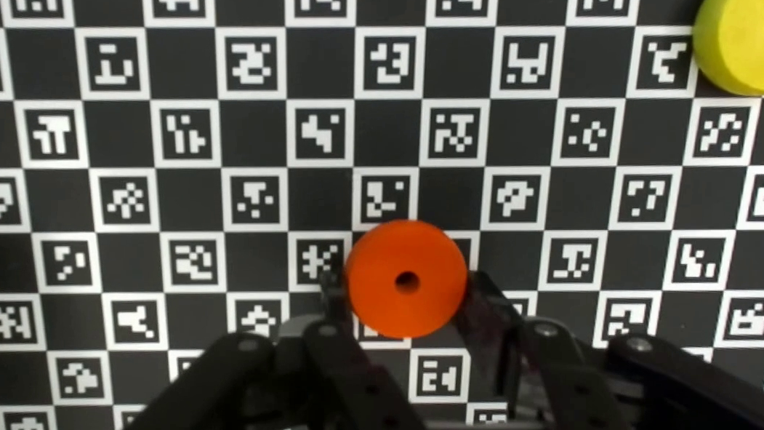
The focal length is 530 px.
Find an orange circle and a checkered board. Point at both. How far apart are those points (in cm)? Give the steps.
Orange circle: pixel (405, 264), depth ≈ 15.7 cm
Checkered board: pixel (185, 118), depth ≈ 15.6 cm
Gap in the image plane ≈ 7.7 cm
Depth gap = 15.7 - 15.6 = 0.1 cm
Total distance = √(gap in the image plane² + depth gap²) = √(7.7² + 0.1²) = 7.7 cm
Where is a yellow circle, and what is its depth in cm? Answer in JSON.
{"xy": [734, 13], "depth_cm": 14.1}
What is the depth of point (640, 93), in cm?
15.5
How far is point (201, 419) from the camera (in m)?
0.095
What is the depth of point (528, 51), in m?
0.152
